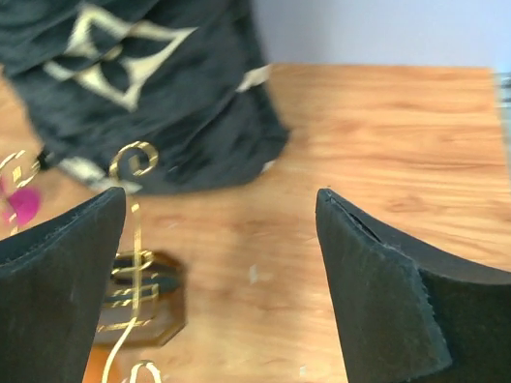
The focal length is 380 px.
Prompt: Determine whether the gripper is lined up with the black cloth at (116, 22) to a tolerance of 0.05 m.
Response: no

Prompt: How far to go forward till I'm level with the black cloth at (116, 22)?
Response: about 0.242 m

